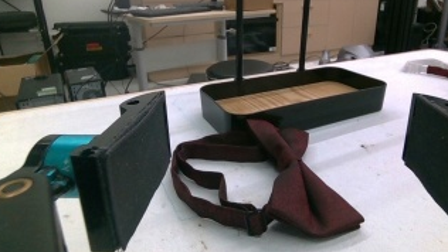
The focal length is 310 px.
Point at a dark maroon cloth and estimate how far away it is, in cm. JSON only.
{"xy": [305, 204], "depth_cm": 18.2}
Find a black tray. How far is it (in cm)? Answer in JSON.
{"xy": [309, 112], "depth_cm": 30.0}
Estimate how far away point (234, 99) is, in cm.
35.9
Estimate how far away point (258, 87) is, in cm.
37.9
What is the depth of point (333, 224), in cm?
17.4
